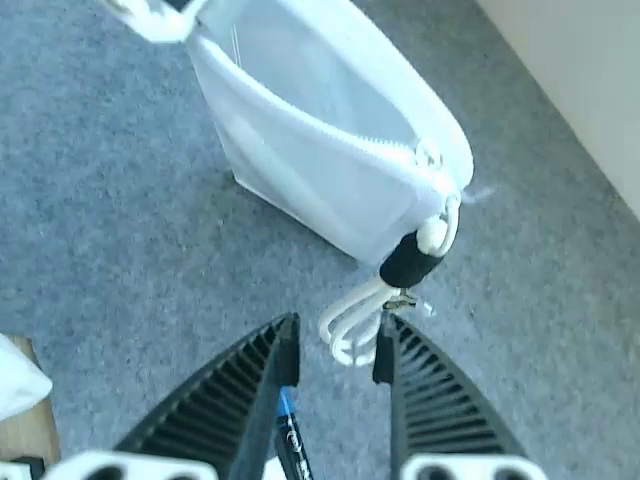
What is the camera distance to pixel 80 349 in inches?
9.47

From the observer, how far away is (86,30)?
33.4 centimetres

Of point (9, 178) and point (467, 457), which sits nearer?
point (467, 457)

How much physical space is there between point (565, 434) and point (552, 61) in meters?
0.36

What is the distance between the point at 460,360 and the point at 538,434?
66 millimetres

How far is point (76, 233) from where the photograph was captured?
0.873ft

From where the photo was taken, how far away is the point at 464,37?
1.588ft

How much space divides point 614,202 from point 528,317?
0.18m

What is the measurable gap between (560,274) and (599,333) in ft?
0.17

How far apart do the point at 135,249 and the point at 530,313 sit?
0.894 ft

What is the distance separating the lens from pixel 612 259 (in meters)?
0.38

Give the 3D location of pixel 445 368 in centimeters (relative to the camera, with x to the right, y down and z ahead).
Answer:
(2.6, 2.9, 10.2)

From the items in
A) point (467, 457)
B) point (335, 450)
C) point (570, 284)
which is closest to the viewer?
point (467, 457)

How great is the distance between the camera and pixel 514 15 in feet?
1.61

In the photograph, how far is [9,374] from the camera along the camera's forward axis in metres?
0.20

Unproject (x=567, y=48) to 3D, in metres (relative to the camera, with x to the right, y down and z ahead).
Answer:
(0.232, -0.190, 0.446)

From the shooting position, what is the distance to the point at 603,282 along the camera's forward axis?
36.6 centimetres

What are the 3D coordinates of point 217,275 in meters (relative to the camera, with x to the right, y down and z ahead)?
(-0.071, 0.021, 0.278)

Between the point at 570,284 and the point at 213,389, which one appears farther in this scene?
the point at 570,284

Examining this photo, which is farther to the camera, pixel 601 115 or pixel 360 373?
pixel 601 115

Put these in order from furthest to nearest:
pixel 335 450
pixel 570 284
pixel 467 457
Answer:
pixel 570 284 > pixel 335 450 > pixel 467 457

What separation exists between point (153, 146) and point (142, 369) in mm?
147

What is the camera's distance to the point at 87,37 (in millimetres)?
331
